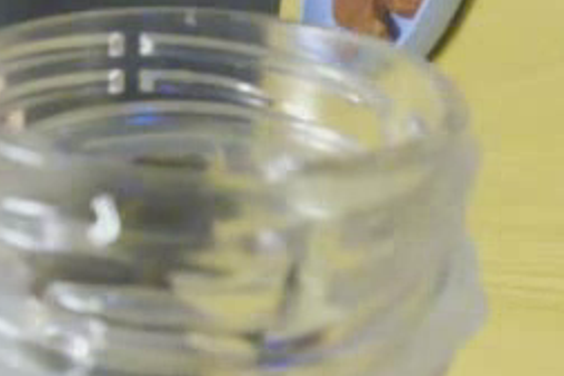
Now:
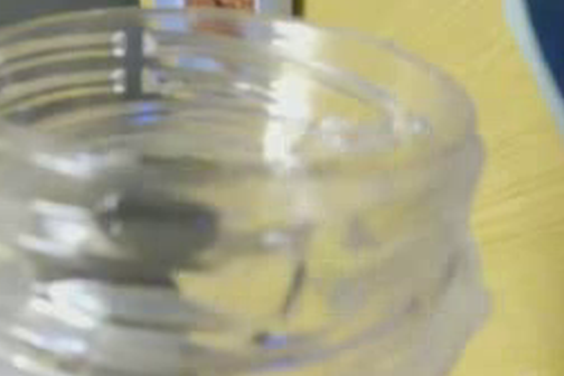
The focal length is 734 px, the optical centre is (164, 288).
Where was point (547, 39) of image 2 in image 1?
out of view
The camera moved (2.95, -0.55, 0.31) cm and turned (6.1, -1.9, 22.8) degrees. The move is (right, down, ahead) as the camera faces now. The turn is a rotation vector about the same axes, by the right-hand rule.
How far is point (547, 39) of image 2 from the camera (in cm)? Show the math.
In image 1: out of view, so can't triangulate
Depth by eye ≈ 8.6 cm
